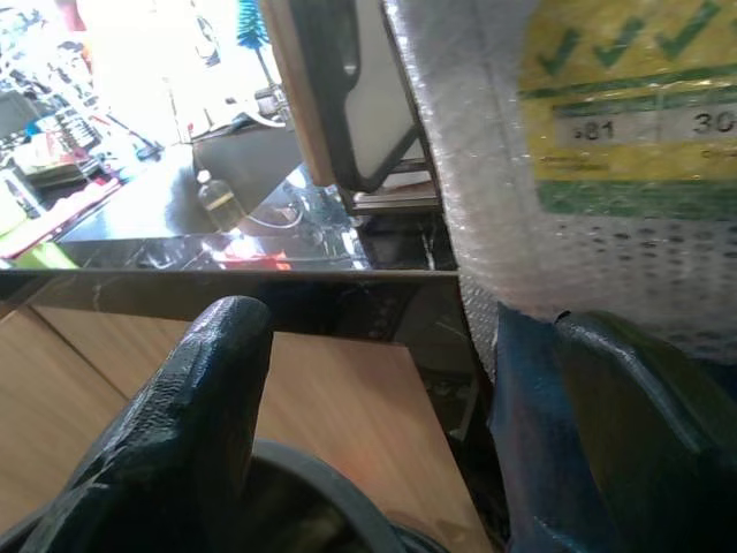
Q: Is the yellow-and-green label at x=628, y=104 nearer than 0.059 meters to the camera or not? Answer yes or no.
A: no
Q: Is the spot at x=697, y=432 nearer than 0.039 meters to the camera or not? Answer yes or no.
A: no
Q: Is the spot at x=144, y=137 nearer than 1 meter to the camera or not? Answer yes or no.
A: no
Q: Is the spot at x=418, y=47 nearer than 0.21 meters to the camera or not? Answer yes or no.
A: yes
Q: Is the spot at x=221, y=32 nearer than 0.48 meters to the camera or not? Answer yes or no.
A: no
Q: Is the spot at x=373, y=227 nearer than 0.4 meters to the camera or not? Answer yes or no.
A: no
